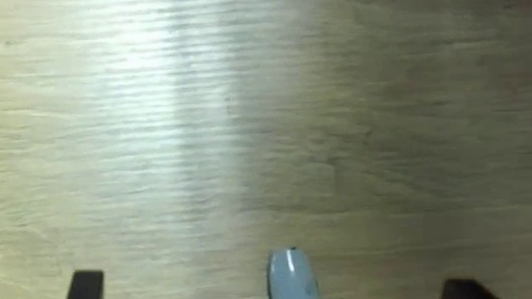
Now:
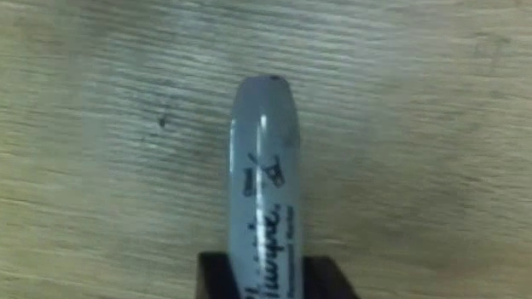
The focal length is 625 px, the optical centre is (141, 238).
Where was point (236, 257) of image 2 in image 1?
moved
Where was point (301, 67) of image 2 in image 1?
out of view
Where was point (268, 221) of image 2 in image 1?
moved
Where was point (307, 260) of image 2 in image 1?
on the gripper
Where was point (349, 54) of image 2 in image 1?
out of view
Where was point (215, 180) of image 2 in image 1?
out of view
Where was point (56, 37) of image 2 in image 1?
out of view
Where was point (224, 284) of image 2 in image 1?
on the gripper
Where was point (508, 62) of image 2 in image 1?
out of view
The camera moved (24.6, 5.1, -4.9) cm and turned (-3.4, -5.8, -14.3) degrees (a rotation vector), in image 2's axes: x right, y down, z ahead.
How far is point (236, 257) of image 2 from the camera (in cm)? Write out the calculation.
In image 1: it moved, so can't triangulate
Depth by eye ≈ 16.7 cm
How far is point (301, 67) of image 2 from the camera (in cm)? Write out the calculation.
In image 1: out of view, so can't triangulate
Depth by eye ≈ 27.4 cm
